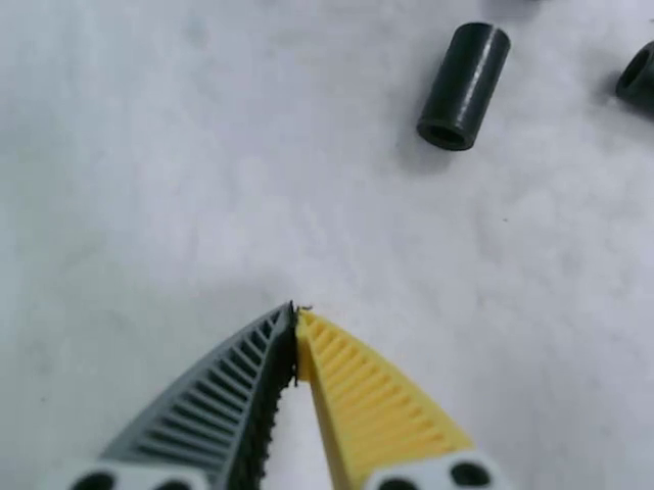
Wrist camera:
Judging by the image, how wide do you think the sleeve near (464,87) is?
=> 1.7 centimeters
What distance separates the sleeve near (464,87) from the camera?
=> 13.3 centimeters
